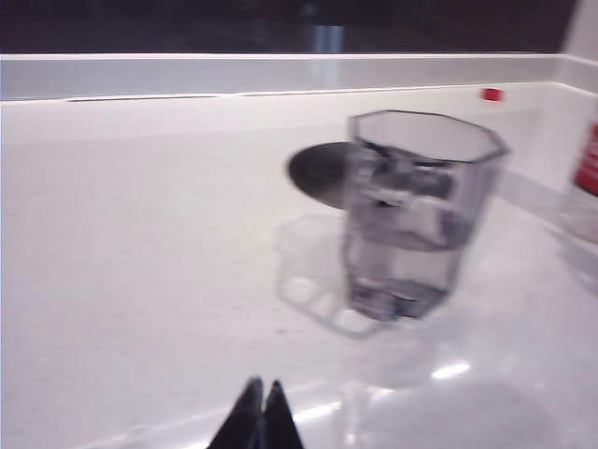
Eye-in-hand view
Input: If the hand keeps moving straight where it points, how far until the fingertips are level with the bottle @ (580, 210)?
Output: 11.1 in
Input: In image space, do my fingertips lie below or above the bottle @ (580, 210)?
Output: below
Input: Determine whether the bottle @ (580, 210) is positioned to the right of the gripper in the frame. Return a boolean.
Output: true
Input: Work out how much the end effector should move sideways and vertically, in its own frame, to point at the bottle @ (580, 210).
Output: 10.0 in right / 3.8 in down
